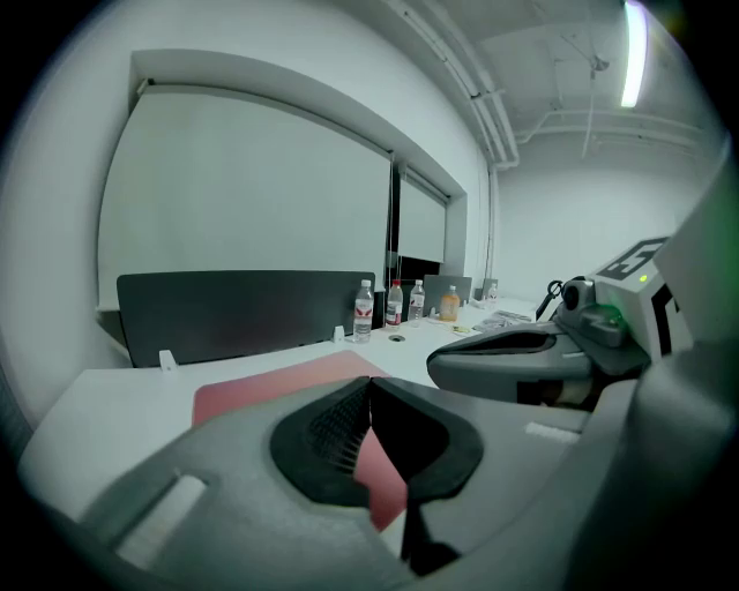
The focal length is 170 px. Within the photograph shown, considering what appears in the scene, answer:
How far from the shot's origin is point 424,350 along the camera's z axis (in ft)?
1.919

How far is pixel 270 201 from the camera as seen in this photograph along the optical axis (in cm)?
54.9

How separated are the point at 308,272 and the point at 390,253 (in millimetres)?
629

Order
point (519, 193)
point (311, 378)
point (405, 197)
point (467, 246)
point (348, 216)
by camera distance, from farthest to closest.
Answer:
point (519, 193) → point (467, 246) → point (405, 197) → point (348, 216) → point (311, 378)

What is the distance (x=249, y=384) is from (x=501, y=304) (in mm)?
2065

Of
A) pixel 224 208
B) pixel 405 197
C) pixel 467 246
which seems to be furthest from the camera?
pixel 467 246

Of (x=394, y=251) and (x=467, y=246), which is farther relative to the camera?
(x=467, y=246)

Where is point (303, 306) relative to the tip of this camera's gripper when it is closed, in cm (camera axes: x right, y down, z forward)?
(-21.0, -1.5, 40.0)

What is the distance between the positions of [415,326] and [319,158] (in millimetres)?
881

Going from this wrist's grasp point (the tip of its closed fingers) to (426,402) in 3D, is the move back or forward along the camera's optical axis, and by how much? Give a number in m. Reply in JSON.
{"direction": "back", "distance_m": 0.045}

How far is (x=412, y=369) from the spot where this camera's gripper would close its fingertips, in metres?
0.406

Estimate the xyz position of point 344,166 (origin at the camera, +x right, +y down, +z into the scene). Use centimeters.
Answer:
(-11.6, -60.1, 71.0)

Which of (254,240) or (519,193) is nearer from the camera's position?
(254,240)

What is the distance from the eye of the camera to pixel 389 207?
37.57 inches

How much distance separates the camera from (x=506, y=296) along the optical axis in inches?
84.67

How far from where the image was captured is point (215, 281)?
1.131 feet

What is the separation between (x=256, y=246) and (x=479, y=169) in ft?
7.822

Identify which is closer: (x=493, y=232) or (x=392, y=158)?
(x=392, y=158)

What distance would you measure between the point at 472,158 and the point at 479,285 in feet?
4.820

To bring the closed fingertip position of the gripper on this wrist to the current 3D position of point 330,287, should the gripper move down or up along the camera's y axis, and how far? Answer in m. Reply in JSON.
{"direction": "up", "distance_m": 0.073}

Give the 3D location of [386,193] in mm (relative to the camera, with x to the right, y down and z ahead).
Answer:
(96, -571, 903)

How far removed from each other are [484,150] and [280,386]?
3.071 m

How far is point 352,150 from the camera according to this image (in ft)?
2.350

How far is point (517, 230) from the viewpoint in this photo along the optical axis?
193.8 centimetres

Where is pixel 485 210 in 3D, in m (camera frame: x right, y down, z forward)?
(1.449, -1.041, 1.814)

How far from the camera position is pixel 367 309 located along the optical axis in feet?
1.916

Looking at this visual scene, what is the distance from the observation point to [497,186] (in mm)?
1922
